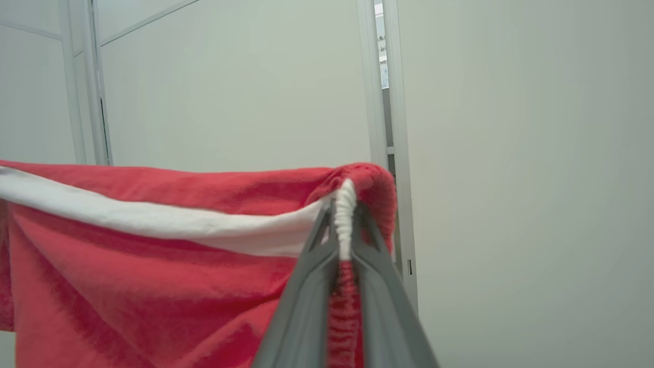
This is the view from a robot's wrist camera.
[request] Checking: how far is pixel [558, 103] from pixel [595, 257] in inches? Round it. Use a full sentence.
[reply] Measured point to point, pixel [558, 103] and pixel [595, 257] are 10 inches apart.
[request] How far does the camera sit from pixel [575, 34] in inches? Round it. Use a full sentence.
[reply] Looking through the camera, pixel [575, 34] is about 17 inches away.
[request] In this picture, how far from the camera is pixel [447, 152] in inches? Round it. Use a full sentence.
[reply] The distance between the lens and pixel [447, 152] is 21 inches.
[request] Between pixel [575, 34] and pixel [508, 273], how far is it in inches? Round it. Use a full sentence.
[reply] The distance separating pixel [508, 273] and pixel [575, 34] is roughly 16 inches.
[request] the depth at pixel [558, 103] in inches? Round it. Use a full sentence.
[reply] Relative to the camera, pixel [558, 103] sits at a depth of 18 inches.
